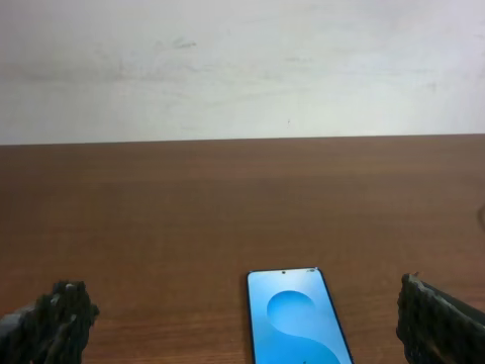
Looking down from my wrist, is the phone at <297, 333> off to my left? no
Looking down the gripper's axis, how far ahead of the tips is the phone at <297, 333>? 11.8 cm
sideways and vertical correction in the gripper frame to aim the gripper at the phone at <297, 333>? right: 4.2 cm and down: 16.0 cm
